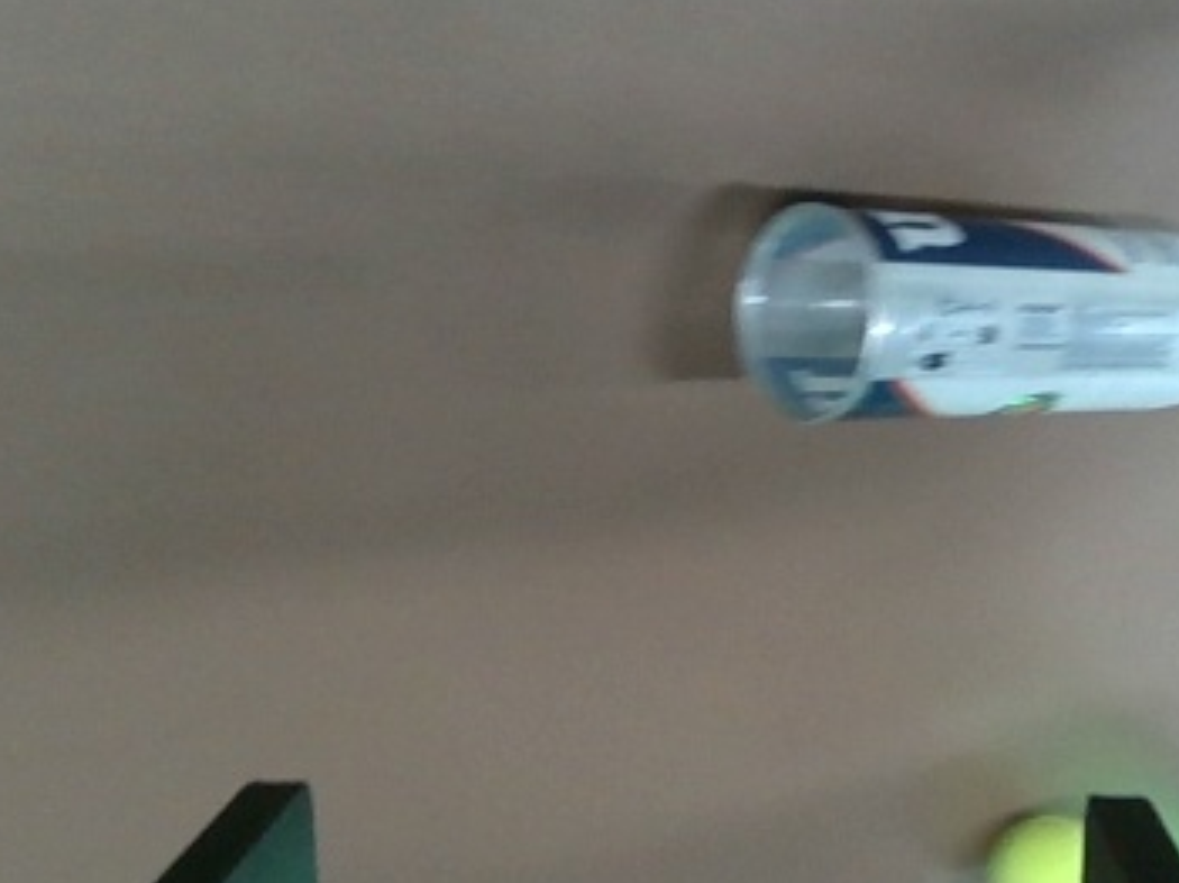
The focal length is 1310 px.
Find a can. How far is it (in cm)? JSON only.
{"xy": [874, 315], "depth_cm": 42.1}
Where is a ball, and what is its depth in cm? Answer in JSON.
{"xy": [1035, 861], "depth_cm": 74.1}
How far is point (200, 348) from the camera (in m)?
0.380
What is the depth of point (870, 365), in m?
0.427
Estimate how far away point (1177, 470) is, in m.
0.691
